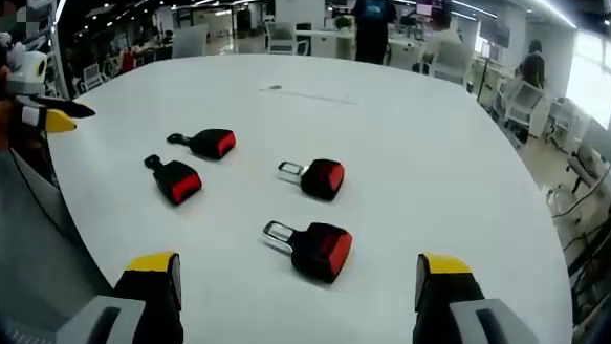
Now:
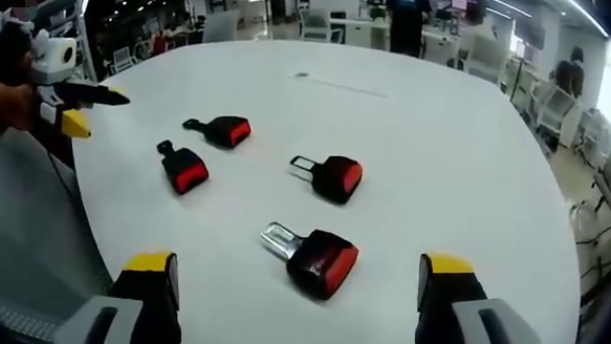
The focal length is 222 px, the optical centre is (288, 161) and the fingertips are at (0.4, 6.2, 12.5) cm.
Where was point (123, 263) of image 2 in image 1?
[124, 267]
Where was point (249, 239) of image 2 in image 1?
[251, 239]
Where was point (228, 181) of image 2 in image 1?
[221, 190]
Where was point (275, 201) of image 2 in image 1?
[268, 203]
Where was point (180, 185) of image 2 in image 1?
[176, 196]
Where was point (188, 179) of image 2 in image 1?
[183, 190]
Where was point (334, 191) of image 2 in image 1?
[322, 190]
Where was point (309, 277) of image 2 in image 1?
[313, 264]
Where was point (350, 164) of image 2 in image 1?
[333, 165]
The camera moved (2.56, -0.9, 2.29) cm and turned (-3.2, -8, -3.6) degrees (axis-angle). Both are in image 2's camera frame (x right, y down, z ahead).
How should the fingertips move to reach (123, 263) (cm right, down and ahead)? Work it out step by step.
In image 1: (124, 267)
Lens distortion: too large to triangulate
Estimated depth: about 18.0 cm
Right of the camera: about -18.8 cm
Down from the camera: about 11.6 cm
From the fingertips = (right, down, depth) - fingertips = (-18.8, 11.6, 18.0) - (0.4, 6.2, 12.5) = (-19.2, 5.4, 5.5) cm
Would the fingertips close on that exact spot? no
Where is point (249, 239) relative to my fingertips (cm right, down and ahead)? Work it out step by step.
In image 1: (251, 239)
Lens distortion: small
Corrected for the turn = (251, 239) rotated by (3.2, 8, 3.6) degrees = (278, 223)
Disparity in x = 278 - 249 = 29 px
Pixels from centre = 278 - 288 = -10 px
Depth = (focal length * move right - pixels from centre * move ahead) / disparity = (222 * 2.56 - (-10) * 2.29) / 29 = (568.32 - (-22.9)) / 29 = 591.22 / 29 = 20.4 cm
Right of the camera: about -3.7 cm
Down from the camera: about 7.6 cm
From the fingertips = (right, down, depth) - fingertips = (-3.7, 7.6, 20.4) - (0.4, 6.2, 12.5) = (-4.1, 1.4, 7.9) cm
Would the fingertips close on that exact spot? no
